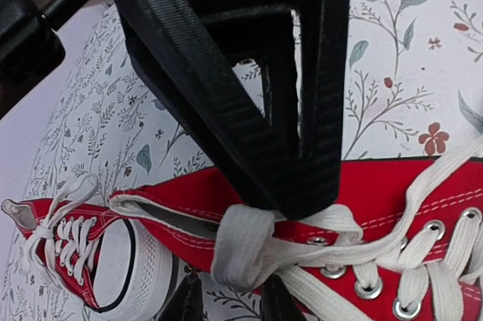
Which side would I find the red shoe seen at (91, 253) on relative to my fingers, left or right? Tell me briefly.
Left, no doubt.
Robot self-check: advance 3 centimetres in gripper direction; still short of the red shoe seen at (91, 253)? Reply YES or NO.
YES
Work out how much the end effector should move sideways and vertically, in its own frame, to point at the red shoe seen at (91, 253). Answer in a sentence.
Go 10.4 centimetres left and 7.3 centimetres down.
